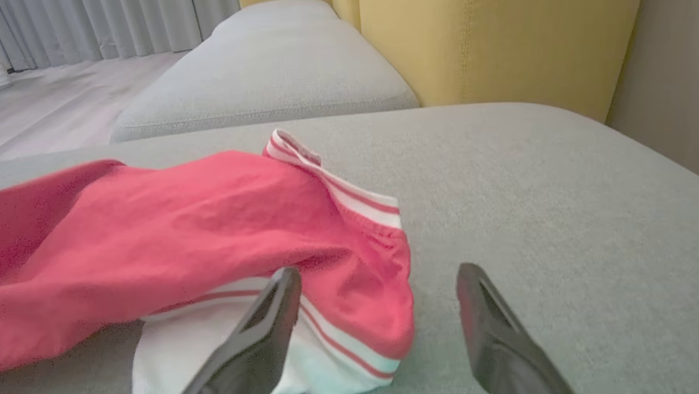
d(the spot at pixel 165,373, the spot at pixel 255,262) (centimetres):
6.9
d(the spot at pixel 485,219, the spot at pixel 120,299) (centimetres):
22.1
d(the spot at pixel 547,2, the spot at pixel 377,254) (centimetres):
58.0
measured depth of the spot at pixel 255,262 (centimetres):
18.1
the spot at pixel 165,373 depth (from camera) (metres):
0.180
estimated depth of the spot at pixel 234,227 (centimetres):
21.2
